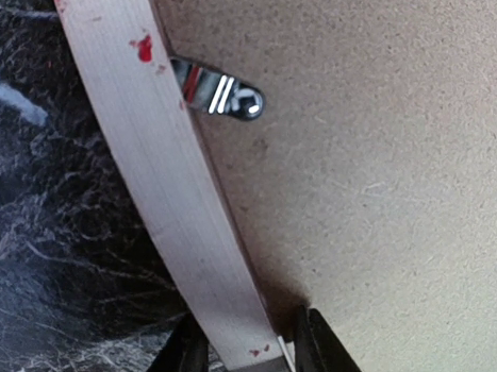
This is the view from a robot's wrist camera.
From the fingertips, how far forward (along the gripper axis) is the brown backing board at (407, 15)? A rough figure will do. 1 in
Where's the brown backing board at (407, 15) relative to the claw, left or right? Right
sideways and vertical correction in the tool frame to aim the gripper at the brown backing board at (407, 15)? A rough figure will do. Right by 2 in, up by 3 in
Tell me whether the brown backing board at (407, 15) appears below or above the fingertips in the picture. Above
